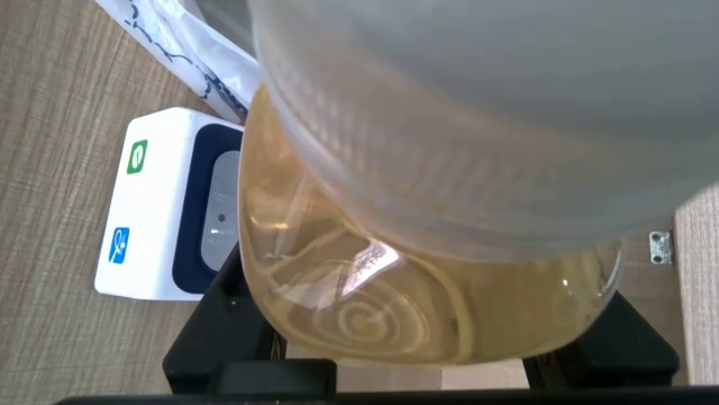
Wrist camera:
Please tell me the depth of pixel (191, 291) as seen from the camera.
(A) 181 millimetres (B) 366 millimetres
A
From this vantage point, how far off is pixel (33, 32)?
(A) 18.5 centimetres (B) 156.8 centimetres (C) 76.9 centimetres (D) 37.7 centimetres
A
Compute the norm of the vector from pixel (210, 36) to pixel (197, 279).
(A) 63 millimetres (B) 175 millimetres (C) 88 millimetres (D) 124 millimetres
D
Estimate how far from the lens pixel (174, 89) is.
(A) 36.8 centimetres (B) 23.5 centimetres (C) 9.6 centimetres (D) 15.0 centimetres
B
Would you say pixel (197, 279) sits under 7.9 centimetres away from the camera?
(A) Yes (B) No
B
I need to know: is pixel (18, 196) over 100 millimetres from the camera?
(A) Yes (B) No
A
